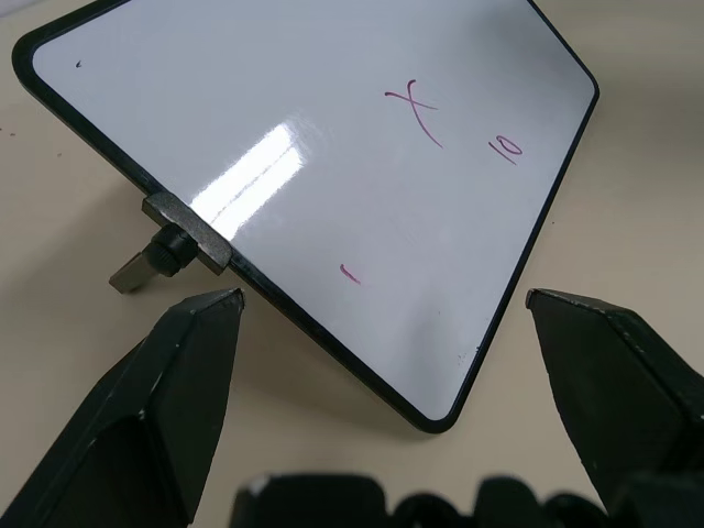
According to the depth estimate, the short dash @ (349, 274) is 16.5 centimeters from the camera.
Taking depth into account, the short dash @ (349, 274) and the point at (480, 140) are 11.3 centimeters apart.
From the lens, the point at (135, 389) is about 6.1 centimeters away.
